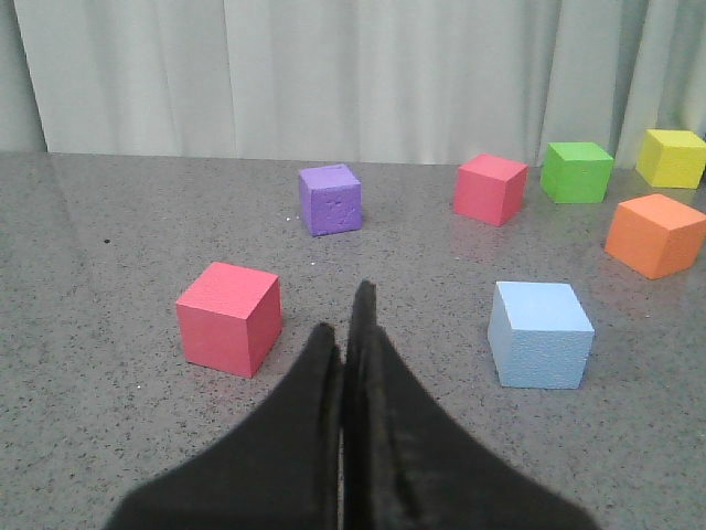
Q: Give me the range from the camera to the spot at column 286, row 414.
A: approximately 81 mm
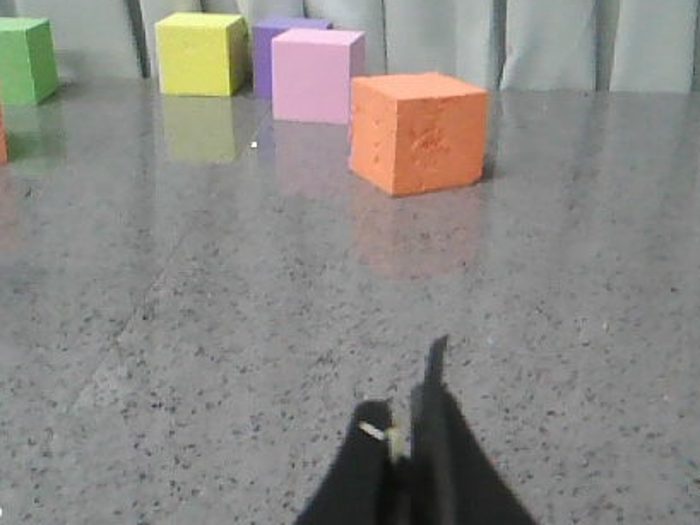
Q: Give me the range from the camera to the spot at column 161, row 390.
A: approximately 308 mm
